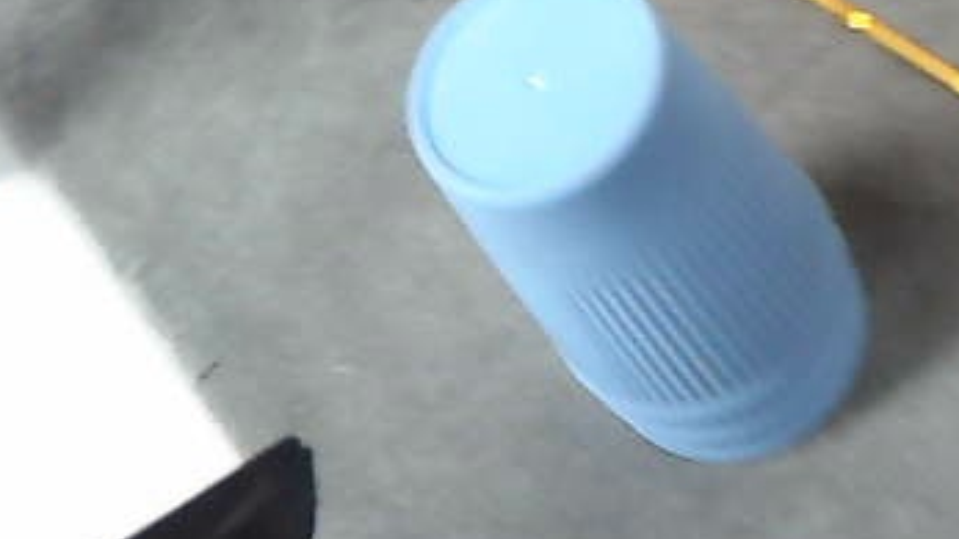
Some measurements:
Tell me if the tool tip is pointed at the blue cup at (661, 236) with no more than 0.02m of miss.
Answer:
no
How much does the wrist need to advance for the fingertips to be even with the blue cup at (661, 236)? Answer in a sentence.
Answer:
Looking down the gripper's axis, the fingertips are behind the blue cup at (661, 236) by 140mm.
